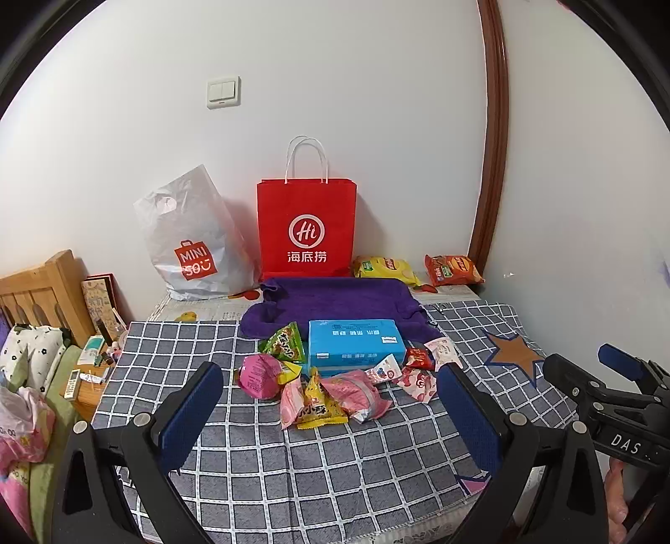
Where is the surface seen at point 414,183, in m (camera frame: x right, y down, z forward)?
(0.240, -0.304, 0.667)

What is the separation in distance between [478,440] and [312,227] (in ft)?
1.85

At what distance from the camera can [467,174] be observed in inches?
26.25

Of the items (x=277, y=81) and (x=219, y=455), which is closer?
(x=219, y=455)

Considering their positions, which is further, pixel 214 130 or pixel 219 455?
pixel 214 130

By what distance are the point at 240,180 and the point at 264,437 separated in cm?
58.3

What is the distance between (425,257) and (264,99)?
664 mm

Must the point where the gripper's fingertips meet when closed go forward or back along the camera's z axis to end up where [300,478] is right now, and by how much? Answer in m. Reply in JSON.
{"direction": "forward", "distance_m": 0.116}

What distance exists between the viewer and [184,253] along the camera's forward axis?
1.721 ft

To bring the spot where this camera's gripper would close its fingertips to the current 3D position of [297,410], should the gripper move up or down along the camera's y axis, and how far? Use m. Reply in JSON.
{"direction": "down", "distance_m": 0.117}

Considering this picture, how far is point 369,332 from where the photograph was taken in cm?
41.6

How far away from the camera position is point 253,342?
1.522ft

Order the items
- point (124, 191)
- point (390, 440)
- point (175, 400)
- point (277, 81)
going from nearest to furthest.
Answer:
point (175, 400)
point (390, 440)
point (277, 81)
point (124, 191)

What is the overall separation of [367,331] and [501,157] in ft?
2.27

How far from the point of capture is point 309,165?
606mm

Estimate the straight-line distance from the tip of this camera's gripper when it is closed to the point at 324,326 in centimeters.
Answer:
29.8

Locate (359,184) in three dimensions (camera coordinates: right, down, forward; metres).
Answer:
(0.079, -0.283, 0.651)

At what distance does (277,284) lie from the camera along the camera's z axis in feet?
1.96

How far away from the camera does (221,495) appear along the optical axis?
8.28 inches

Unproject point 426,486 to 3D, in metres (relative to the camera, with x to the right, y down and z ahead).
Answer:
(0.119, 0.242, 0.233)

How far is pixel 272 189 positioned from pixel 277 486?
0.55 m

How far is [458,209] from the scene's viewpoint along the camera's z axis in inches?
28.51

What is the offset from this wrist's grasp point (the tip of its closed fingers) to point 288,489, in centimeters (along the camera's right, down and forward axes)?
(-4.8, 19.7, 9.9)

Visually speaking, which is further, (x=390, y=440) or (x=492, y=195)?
(x=492, y=195)

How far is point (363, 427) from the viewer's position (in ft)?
1.01

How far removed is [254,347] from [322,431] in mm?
214

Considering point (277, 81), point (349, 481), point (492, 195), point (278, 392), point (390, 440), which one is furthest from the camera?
point (492, 195)
